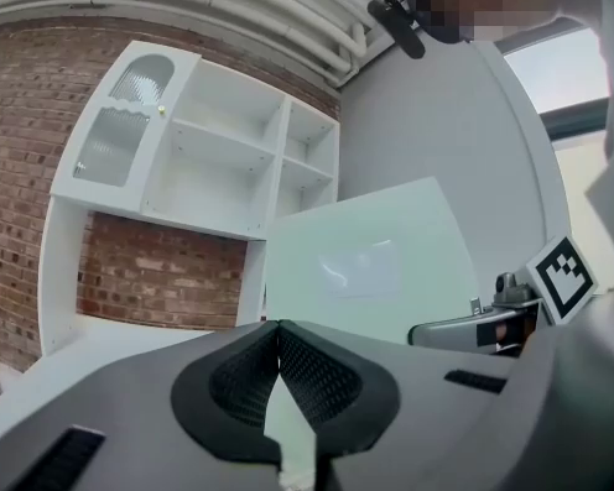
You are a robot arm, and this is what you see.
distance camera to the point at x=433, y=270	17.8 cm.
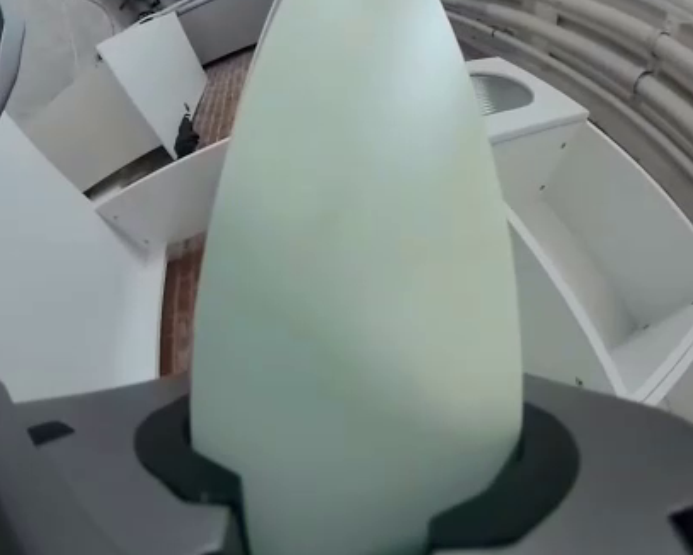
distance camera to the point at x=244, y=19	139.5 cm.
